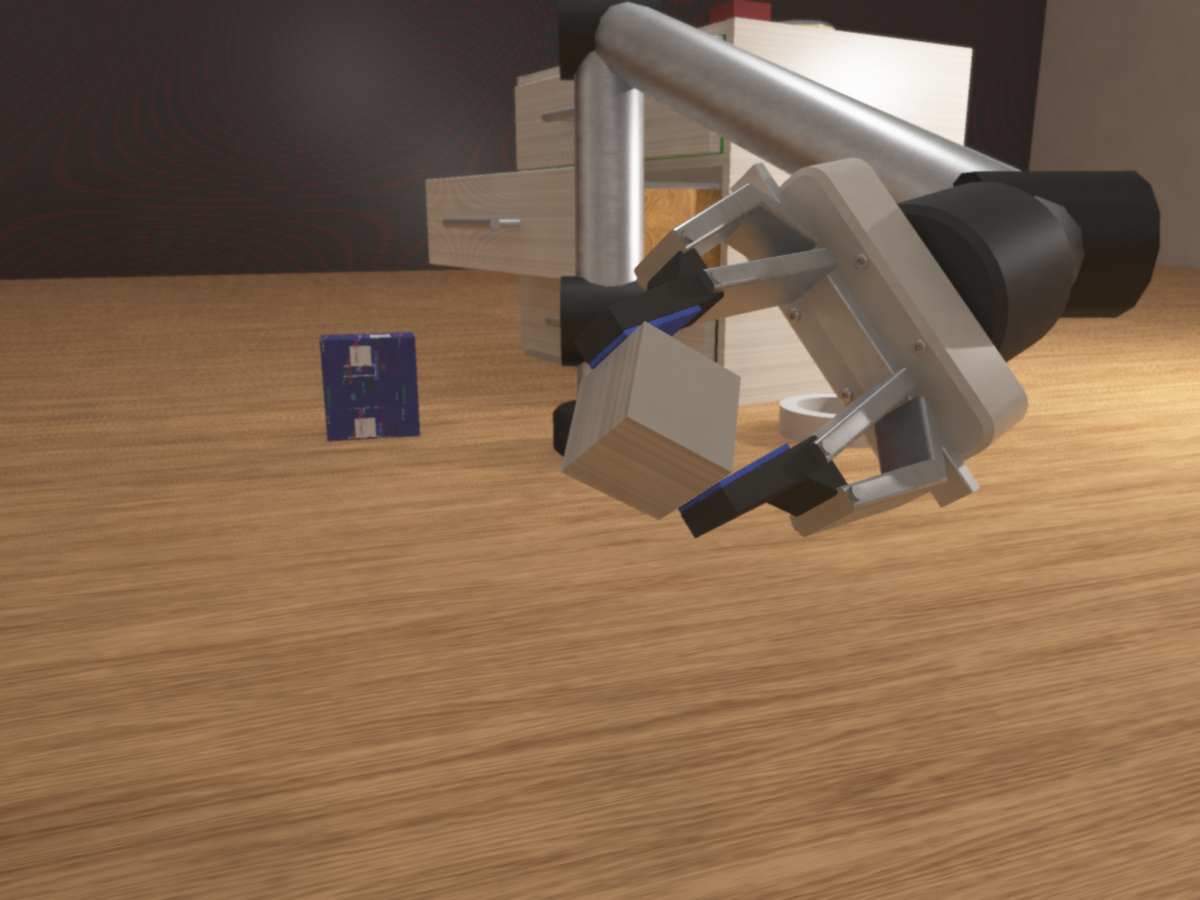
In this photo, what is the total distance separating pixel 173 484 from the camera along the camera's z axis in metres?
0.64

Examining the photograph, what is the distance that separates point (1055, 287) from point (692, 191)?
0.52m

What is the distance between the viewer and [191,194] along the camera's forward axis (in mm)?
2777

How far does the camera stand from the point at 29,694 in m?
0.36

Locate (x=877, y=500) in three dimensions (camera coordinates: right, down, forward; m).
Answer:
(0.079, 0.014, 0.263)

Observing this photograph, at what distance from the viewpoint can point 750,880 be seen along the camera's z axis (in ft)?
0.85

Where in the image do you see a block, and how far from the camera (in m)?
(653,424), 0.220 m

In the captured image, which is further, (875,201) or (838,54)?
(838,54)

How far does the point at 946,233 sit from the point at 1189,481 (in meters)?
0.44

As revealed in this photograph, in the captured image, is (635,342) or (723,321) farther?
(723,321)

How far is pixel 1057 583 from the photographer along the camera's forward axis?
0.47 m

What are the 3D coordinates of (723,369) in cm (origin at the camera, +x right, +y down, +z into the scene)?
(3.3, -2.1, 24.4)

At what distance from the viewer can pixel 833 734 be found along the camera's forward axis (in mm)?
331

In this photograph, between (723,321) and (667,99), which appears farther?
(723,321)

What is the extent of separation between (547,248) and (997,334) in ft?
1.94

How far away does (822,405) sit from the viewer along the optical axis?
81.5cm

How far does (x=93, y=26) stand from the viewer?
102.33 inches

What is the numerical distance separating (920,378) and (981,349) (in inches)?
1.03
